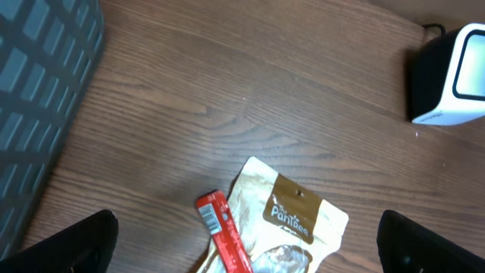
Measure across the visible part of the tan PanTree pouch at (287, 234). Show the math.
Actual size ≈ 13.8 cm
Endpoints: (228, 198), (324, 257)
Apparent size = √((324 − 228)² + (257 − 198)²) = 113 px
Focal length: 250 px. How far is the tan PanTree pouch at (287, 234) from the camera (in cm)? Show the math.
Distance from the camera = focal length × actual size ÷ apparent size = 250 × 13.8 ÷ 113 = 30.5 cm
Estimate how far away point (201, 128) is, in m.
0.305
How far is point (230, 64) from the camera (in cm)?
32.4
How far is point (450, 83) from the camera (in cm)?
30.9
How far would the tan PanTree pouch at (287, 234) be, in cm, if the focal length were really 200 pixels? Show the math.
Distance from the camera = focal length × actual size ÷ apparent size = 200 × 13.8 ÷ 113 = 24.4 cm
